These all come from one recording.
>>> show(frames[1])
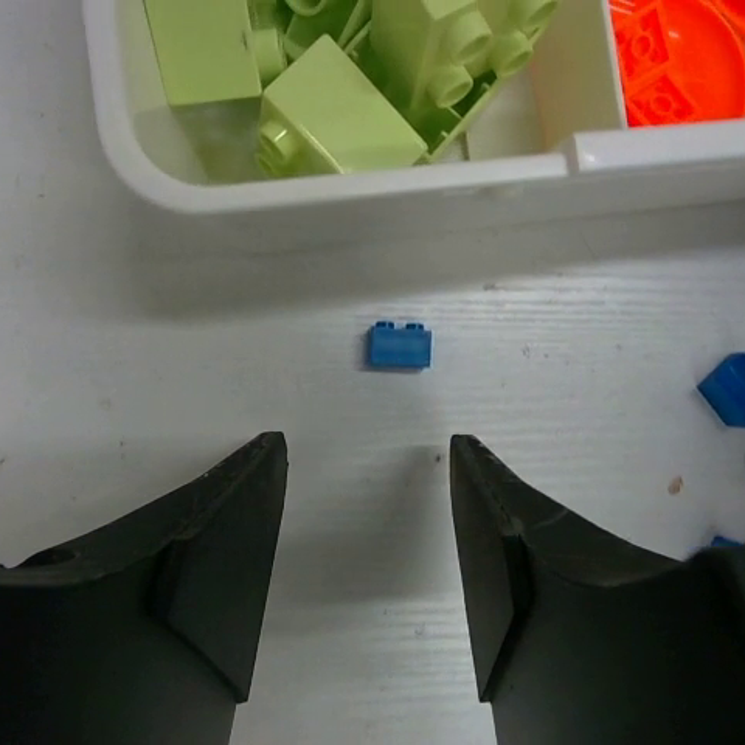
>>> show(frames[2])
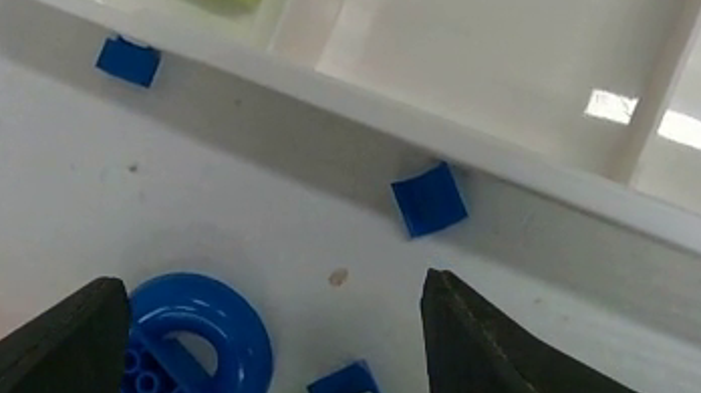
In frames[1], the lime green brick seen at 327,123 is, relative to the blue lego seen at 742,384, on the left.
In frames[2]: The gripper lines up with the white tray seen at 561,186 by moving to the right.
